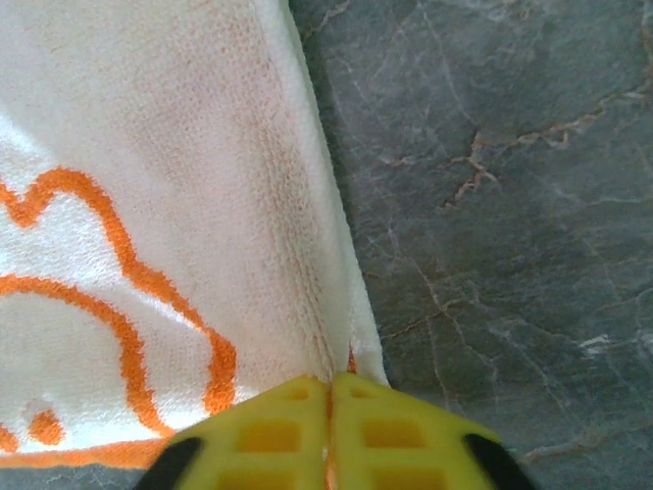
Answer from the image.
Say whether the spot at 205,434 sits closer to the lens than the spot at 114,163 does. Write 1 for yes and 0 for no. 1
Tell me the distance between the camera and the spot at 400,279. (in centimeters) roughly 9.0 cm
Does the gap between the lens and the spot at 471,314 exceed 5.4 cm? Write 1 for yes and 0 for no. 1
Please verify whether the lens is less than 4 cm from the spot at 423,255. Write 1 for yes and 0 for no. 0
Given 20 cm, is the spot at 44,161 nearer the camera than that? Write 1 for yes and 0 for no. 1
What distance is there between the spot at 471,314 and the spot at 286,52 (centimeters)? roughly 6.7 cm
How far into the scene is the spot at 286,52, counting from the camera (centimeters)? roughly 8.0 cm
